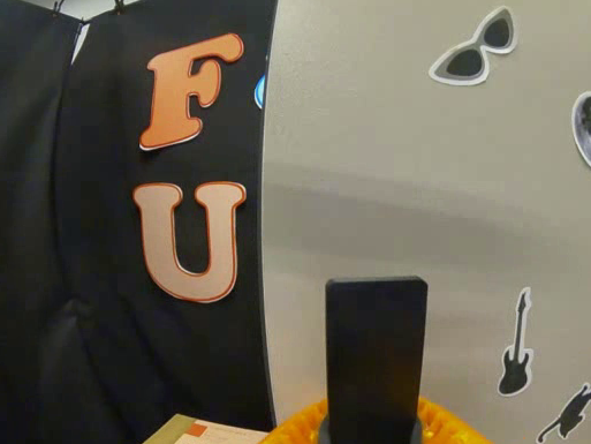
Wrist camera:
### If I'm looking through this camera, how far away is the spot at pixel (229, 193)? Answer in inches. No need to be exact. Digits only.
28

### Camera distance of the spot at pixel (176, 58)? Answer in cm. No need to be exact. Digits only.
79

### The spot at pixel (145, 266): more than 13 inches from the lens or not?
Yep

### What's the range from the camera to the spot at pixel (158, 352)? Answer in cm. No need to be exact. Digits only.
81

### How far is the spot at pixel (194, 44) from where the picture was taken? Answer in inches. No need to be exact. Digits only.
31

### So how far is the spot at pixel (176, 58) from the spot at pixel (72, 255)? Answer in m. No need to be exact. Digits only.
0.61

